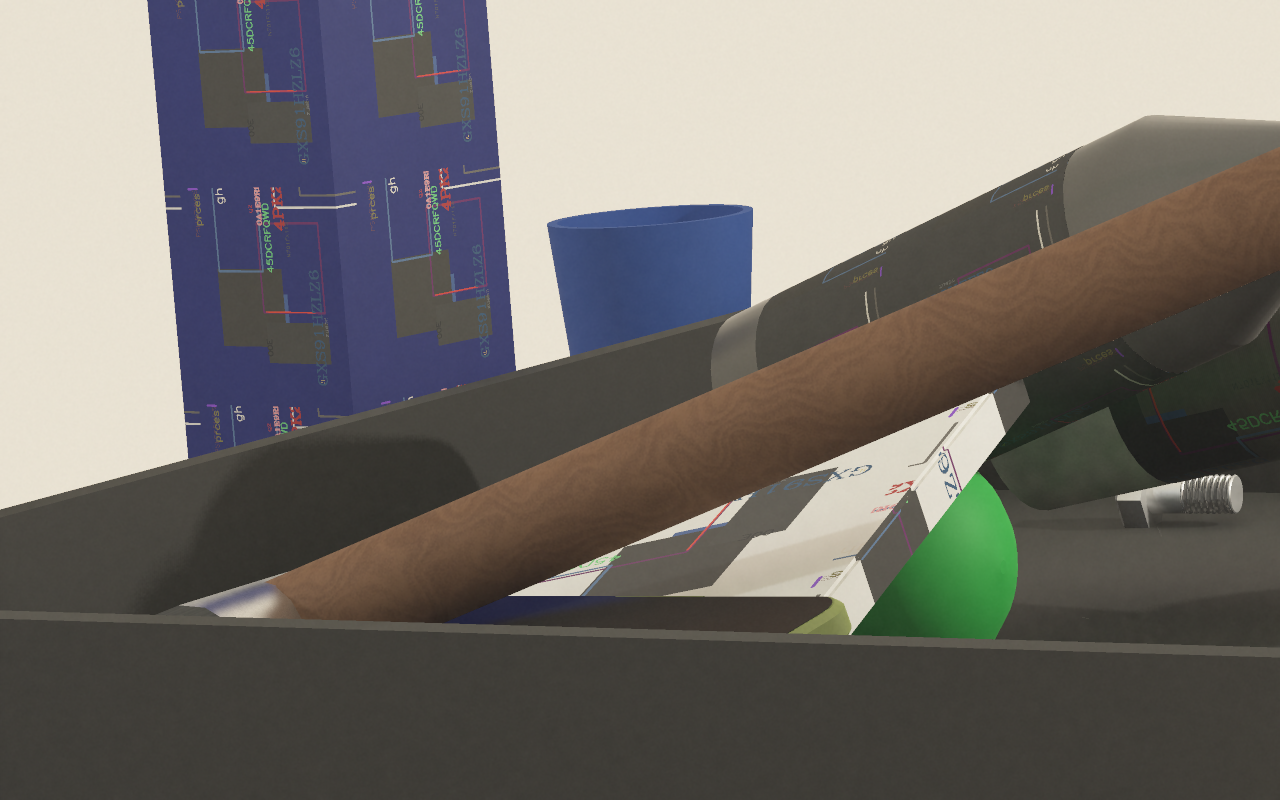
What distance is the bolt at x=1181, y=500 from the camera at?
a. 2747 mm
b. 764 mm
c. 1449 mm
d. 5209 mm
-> c.
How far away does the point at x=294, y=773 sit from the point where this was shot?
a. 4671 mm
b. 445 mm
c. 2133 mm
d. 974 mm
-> d.
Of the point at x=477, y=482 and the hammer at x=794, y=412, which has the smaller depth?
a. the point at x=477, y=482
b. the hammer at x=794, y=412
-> b.
